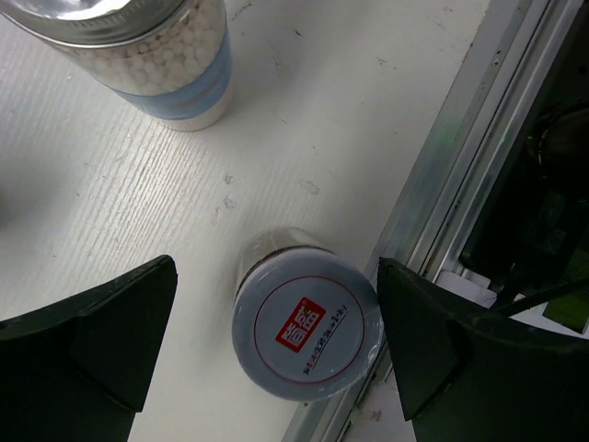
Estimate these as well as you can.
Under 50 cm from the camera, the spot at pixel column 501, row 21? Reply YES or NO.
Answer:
YES
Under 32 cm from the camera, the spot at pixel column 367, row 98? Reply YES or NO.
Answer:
YES
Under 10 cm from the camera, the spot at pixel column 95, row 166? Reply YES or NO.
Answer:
NO
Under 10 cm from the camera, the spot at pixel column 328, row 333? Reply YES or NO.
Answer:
NO
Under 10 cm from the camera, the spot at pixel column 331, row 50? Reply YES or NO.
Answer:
NO
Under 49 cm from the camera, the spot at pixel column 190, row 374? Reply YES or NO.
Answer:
YES
